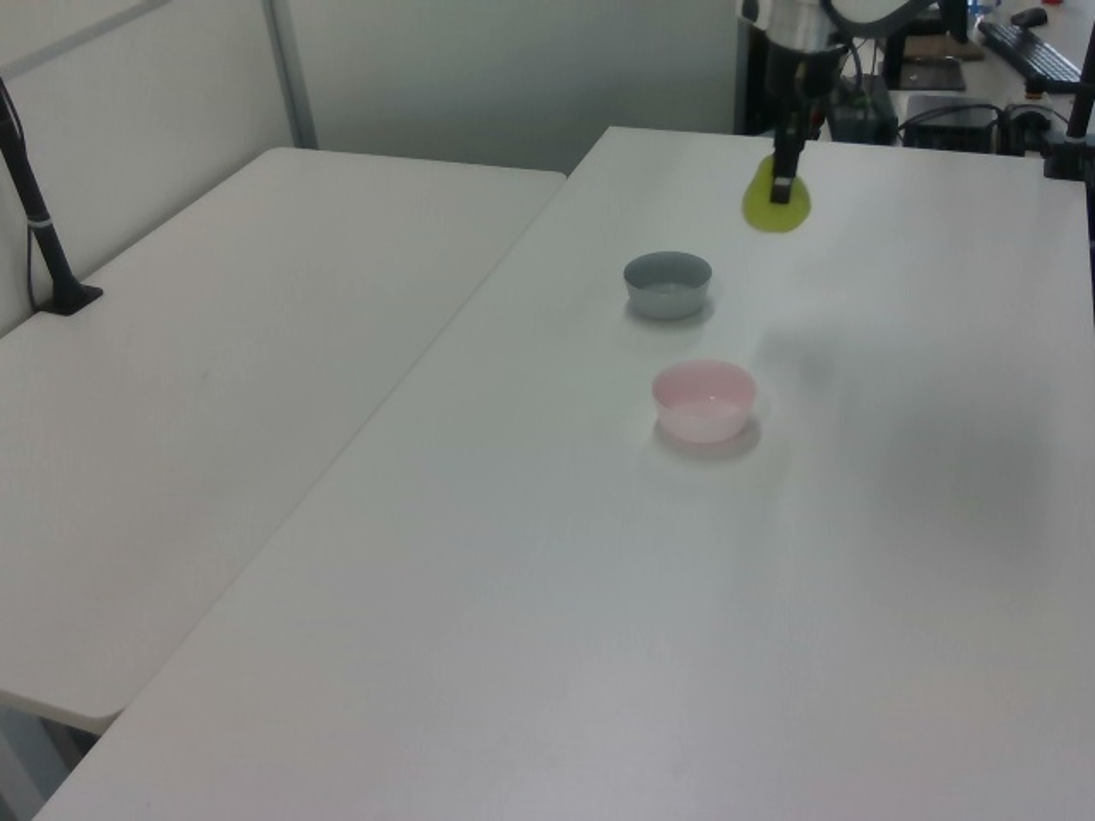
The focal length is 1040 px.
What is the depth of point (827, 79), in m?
1.105
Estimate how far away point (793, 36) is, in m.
1.069
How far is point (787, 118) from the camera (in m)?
1.125
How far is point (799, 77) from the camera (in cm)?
109.7
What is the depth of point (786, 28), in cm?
106.9
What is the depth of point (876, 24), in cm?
93.8
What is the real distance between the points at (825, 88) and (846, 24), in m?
0.159
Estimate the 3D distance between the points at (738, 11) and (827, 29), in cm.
12.1
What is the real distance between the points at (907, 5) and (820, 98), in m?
0.200
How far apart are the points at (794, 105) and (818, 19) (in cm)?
9.4
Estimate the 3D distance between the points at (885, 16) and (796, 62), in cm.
16.7
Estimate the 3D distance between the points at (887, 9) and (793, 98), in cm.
19.6
